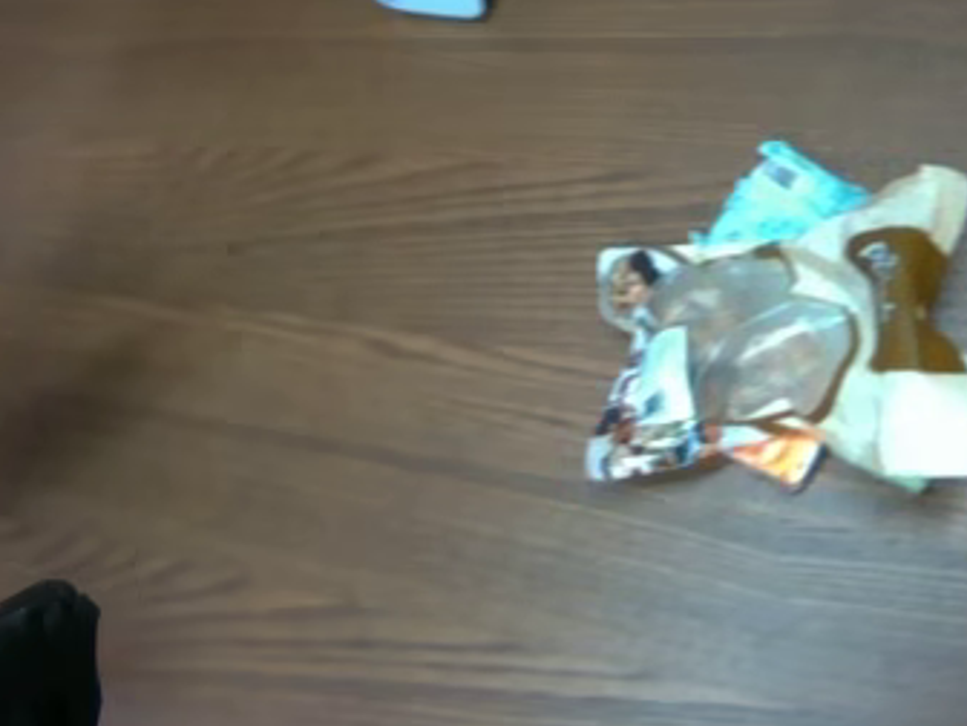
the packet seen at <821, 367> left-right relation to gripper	Right.
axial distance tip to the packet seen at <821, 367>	32.0 cm.
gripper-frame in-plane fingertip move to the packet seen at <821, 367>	Right 11.0 cm, then down 14.6 cm.
